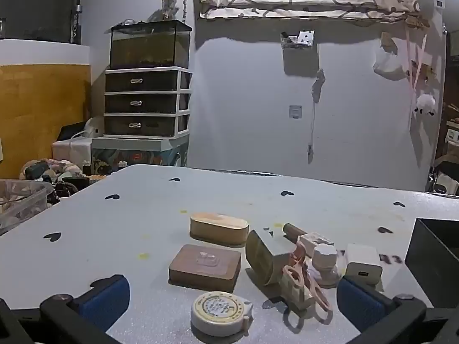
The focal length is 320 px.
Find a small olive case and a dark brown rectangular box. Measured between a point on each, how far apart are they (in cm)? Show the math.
Small olive case: at (263, 262), depth ≈ 33.9 cm
Dark brown rectangular box: at (205, 266), depth ≈ 34.9 cm
Offset in the image plane ≈ 6.5 cm
Depth offset = 34.9 − 33.9 = 1.0 cm
Straight-line distance = √(offset in the image plane² + depth offset²) = √(6.5² + 1.0²) = 6.6 cm
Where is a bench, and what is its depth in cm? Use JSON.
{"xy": [24, 260], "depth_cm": 34.6}
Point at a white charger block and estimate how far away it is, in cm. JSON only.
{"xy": [364, 258], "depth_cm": 35.4}
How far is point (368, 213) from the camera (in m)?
0.570
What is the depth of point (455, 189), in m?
1.107
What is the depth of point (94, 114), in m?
1.452
